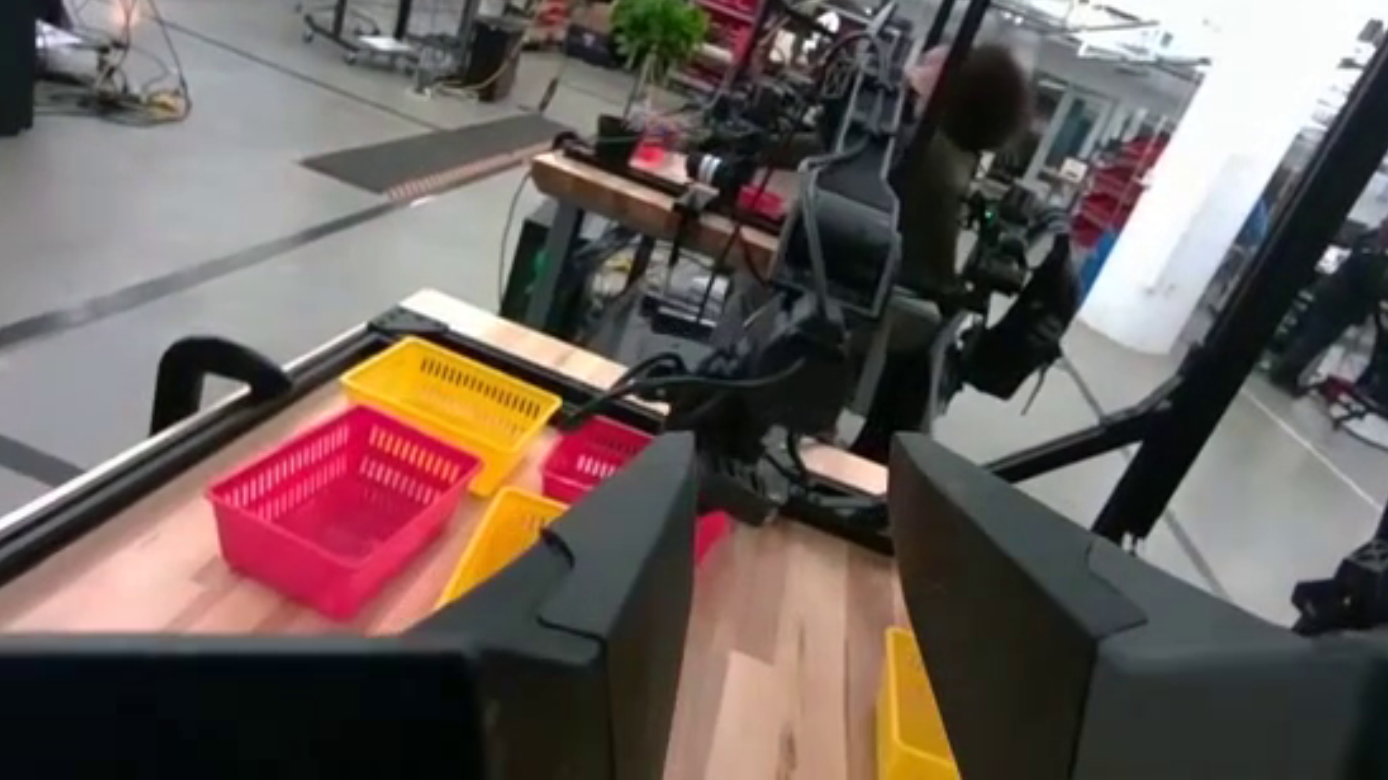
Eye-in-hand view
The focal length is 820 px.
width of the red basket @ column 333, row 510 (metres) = 0.150
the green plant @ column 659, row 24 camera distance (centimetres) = 184.3
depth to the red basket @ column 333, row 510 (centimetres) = 59.0
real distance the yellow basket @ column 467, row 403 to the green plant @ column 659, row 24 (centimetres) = 134.2
